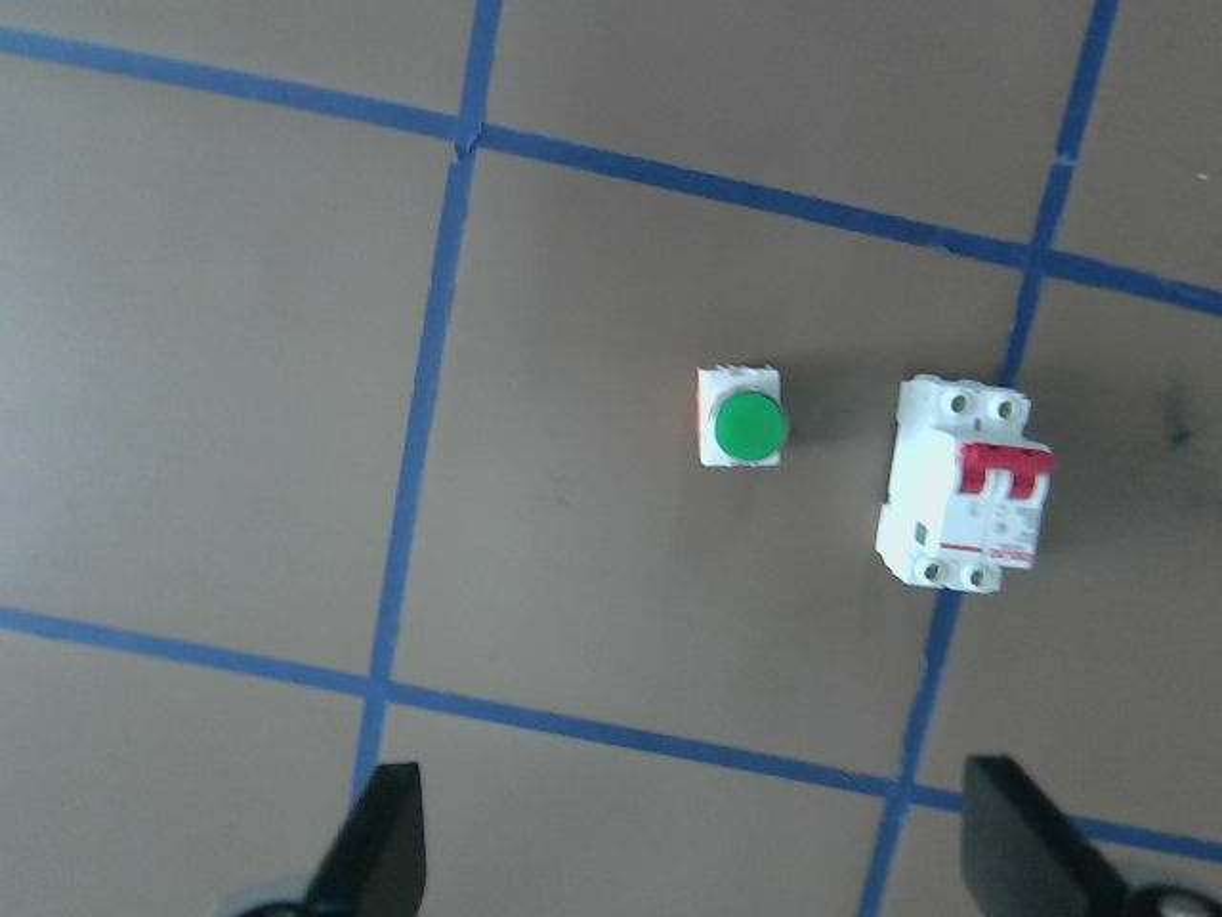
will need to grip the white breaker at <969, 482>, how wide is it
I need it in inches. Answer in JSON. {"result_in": 2.4}
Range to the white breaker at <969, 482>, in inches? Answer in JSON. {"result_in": 13.7}
